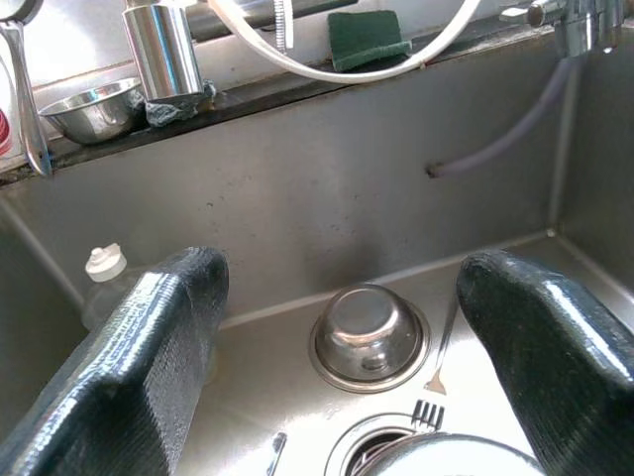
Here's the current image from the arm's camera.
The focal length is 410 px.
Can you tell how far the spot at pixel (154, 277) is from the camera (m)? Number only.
0.074

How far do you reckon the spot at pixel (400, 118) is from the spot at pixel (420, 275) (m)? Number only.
0.180

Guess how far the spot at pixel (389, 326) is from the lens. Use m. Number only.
0.366

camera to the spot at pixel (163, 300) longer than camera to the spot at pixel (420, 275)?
No

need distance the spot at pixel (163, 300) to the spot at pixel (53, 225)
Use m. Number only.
0.353

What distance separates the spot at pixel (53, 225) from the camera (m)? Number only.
0.353

